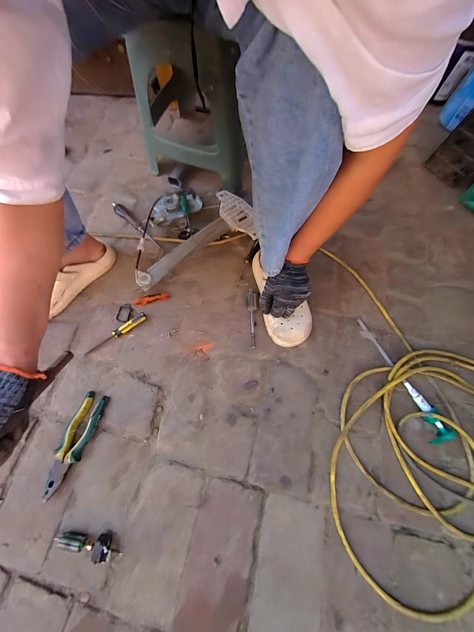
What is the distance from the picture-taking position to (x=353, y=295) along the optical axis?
589 millimetres

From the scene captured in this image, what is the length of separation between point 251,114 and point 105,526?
710mm

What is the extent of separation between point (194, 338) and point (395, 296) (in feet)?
1.682

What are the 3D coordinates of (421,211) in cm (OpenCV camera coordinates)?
(55.0, -31.1, 70.1)

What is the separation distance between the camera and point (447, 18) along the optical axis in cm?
17.3

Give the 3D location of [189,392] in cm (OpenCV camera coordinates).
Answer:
(-10.3, 16.6, 51.0)

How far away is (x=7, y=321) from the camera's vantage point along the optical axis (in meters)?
0.245

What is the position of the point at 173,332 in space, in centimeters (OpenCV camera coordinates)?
(-15.1, 3.9, 56.3)

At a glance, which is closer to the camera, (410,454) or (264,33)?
(264,33)

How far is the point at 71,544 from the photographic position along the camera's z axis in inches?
16.06

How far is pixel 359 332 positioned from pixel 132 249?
2.031 ft

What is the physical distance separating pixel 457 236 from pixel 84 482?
110.7 cm

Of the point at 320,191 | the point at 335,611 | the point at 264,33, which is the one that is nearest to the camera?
the point at 264,33

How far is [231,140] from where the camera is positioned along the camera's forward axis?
59.5cm

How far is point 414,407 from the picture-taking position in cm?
49.5

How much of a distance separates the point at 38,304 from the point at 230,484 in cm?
43.8

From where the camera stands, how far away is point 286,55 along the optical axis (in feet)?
0.719

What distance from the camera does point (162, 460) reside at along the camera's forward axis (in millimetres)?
468

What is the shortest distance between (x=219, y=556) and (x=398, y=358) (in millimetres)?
518

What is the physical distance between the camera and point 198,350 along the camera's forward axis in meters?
0.546

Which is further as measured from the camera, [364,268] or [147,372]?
[364,268]

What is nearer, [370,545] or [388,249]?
[370,545]

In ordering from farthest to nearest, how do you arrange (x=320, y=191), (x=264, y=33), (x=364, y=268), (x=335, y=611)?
(x=364, y=268) > (x=335, y=611) > (x=320, y=191) > (x=264, y=33)
